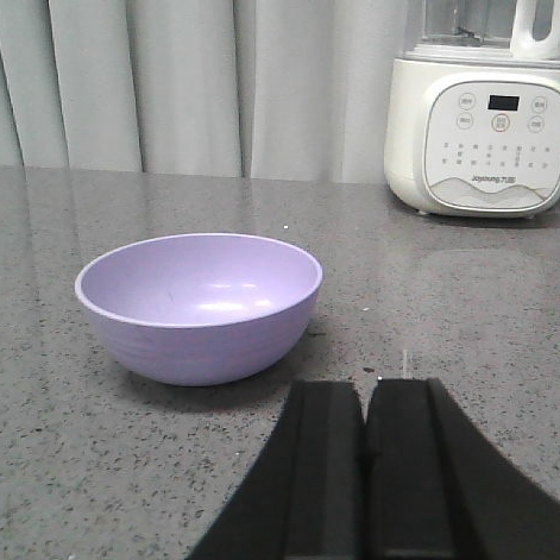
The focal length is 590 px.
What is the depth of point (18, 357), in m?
0.355
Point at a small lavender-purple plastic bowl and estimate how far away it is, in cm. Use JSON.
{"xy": [194, 309], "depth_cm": 38.7}
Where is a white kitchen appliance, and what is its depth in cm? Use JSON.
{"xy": [488, 71], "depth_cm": 58.4}
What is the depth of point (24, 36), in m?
0.726
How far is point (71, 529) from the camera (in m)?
0.239
